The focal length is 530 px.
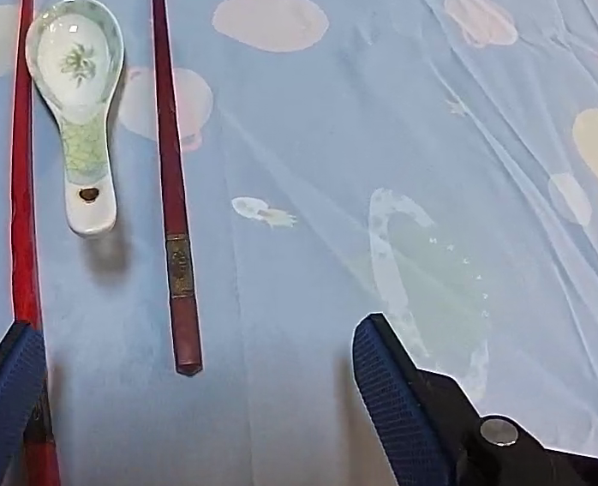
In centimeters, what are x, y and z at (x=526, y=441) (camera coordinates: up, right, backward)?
(-3.4, 3.9, -8.0)

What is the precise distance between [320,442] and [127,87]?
13.8 centimetres

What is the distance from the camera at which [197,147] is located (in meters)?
0.17

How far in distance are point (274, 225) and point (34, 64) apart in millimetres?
105

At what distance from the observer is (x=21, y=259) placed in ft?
0.47

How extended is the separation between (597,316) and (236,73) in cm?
16.2

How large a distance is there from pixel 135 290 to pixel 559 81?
21.3cm

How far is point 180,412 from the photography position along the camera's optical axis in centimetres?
13.2

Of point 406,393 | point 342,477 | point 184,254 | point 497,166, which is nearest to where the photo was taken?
point 406,393

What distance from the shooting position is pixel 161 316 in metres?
0.14

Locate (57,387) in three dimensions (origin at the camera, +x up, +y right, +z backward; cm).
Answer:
(-4.0, -6.3, -12.8)

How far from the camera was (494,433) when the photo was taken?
0.268 ft

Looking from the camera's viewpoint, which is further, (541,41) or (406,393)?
(541,41)

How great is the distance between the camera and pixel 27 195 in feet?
0.50

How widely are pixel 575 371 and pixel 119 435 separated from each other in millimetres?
141

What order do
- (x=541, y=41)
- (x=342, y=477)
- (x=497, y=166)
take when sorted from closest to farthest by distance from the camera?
(x=342, y=477) → (x=497, y=166) → (x=541, y=41)

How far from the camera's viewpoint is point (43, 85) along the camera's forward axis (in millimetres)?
164

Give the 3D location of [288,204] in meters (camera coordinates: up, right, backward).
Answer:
(0.012, -0.003, -0.168)

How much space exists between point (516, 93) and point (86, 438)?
211 mm

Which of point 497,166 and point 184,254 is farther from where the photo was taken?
point 497,166

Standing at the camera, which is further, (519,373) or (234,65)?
(234,65)

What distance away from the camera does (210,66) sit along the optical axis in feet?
0.63

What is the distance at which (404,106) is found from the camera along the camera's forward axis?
198 millimetres
